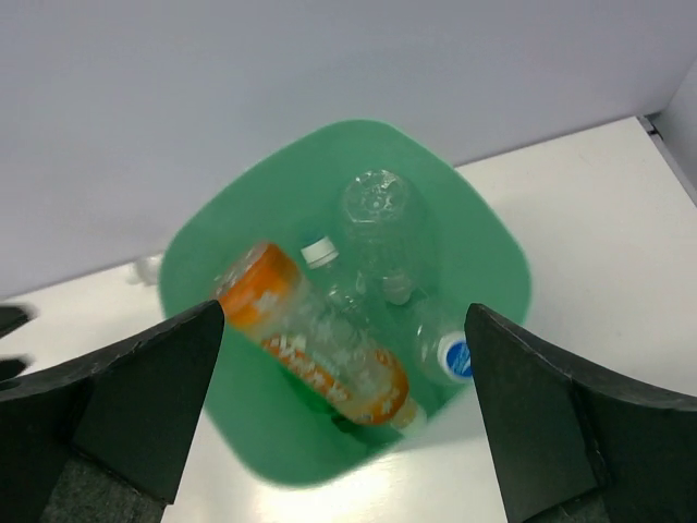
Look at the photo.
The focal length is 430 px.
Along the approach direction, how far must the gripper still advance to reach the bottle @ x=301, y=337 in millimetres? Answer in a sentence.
The forward offset of the bottle @ x=301, y=337 from the gripper's fingertips along the gripper's axis is 73 millimeters.
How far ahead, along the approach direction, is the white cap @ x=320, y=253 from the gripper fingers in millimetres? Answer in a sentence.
The approach-axis offset between the TCP and the white cap @ x=320, y=253 is 170 millimeters.
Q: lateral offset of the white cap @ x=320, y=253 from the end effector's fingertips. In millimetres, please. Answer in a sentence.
The lateral offset of the white cap @ x=320, y=253 from the gripper fingertips is 29 millimeters left.
